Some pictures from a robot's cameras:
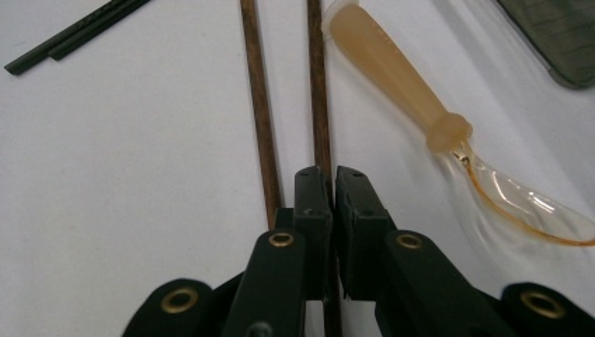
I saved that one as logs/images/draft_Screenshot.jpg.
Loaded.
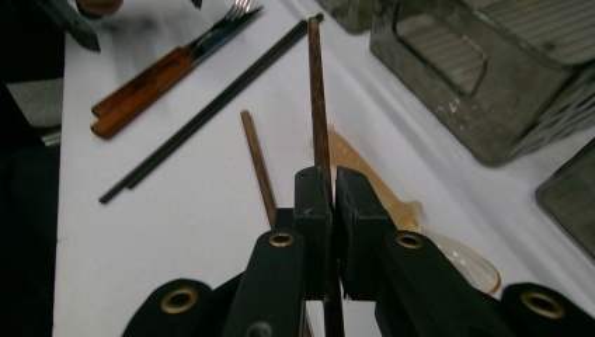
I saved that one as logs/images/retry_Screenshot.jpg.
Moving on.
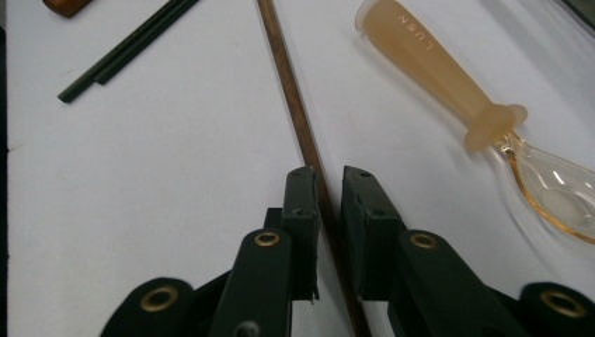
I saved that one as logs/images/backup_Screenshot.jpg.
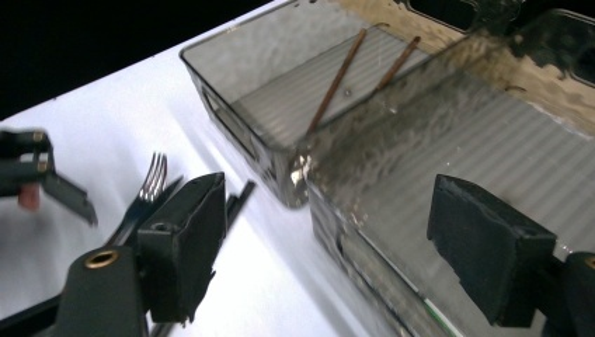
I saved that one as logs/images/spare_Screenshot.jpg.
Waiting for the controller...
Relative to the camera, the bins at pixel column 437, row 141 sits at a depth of 27.0 centimeters.
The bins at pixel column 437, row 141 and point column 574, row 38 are 13.2 centimeters apart.
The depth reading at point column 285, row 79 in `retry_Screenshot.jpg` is 25.7 centimeters.
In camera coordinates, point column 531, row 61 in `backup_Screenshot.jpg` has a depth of 13.1 centimeters.
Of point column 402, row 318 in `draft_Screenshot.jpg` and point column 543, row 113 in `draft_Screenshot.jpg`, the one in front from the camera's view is point column 402, row 318 in `draft_Screenshot.jpg`.
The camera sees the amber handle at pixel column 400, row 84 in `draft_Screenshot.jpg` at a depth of 12.5 centimeters.
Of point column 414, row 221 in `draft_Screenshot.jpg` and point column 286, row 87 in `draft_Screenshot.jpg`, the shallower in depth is point column 414, row 221 in `draft_Screenshot.jpg`.
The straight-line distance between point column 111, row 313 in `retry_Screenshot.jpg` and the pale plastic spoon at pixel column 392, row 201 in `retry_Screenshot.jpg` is 16.4 centimeters.
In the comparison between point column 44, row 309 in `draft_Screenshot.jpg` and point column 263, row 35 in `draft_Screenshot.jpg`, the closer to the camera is point column 44, row 309 in `draft_Screenshot.jpg`.
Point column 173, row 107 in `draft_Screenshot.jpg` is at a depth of 13.3 centimeters.
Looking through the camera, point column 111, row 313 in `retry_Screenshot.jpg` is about 16.1 centimeters away.
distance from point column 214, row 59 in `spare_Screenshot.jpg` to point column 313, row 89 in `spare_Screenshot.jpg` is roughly 10.6 centimeters
